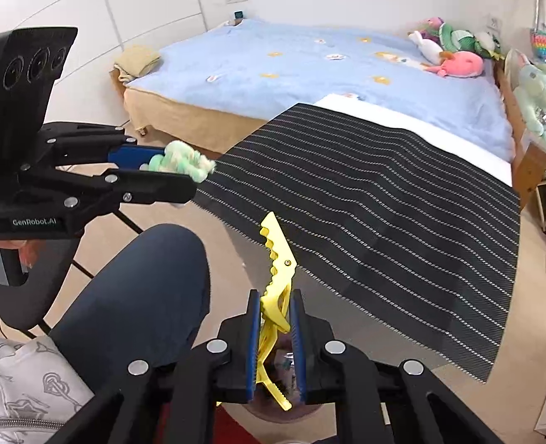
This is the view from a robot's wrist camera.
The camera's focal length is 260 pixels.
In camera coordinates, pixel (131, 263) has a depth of 28.4 centimeters.
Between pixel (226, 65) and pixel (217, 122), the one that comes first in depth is pixel (217, 122).
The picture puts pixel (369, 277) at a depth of 22.2 centimeters.
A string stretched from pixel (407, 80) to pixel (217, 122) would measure 68.8 centimeters.
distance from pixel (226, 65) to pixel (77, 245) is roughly 94.2 centimeters
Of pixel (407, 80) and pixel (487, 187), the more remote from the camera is pixel (407, 80).
